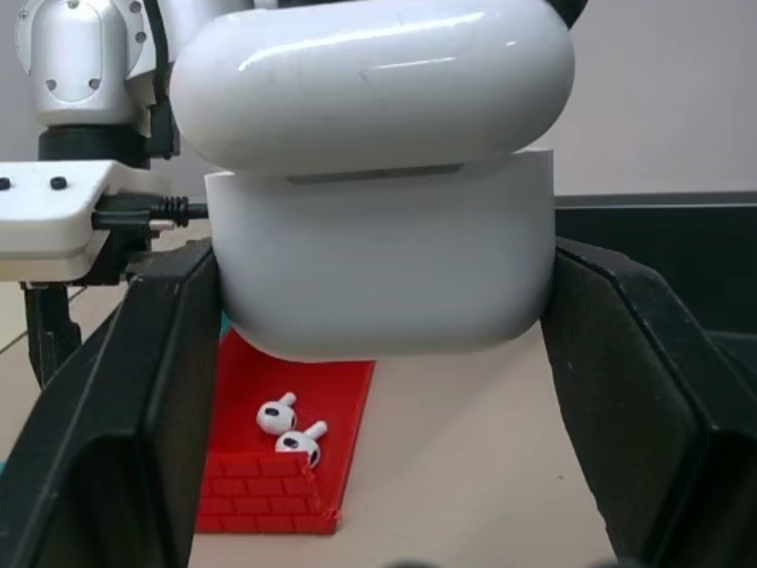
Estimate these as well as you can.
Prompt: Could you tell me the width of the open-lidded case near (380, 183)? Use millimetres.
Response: 47 millimetres.

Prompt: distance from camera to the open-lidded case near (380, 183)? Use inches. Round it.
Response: 3 inches.

